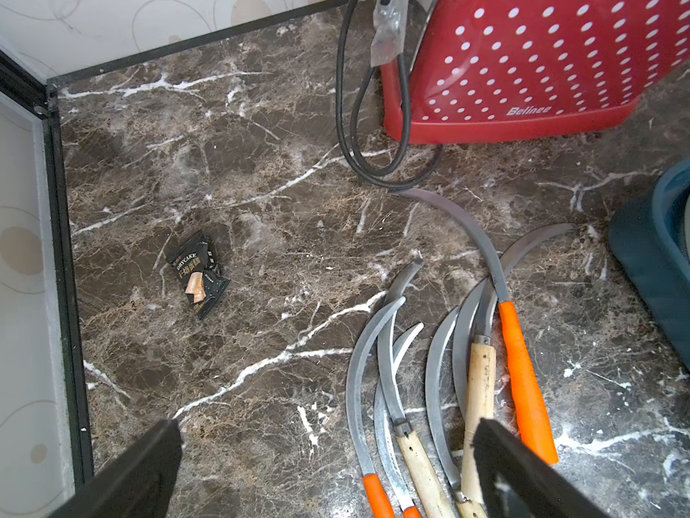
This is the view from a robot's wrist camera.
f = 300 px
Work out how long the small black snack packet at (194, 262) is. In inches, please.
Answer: close to 3 inches
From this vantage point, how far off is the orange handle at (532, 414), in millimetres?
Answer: I'd estimate 289 millimetres.
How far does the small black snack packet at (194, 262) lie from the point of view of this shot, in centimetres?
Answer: About 32 centimetres from the camera.
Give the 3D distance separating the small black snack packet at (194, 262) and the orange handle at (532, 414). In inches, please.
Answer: I'd say 15 inches.
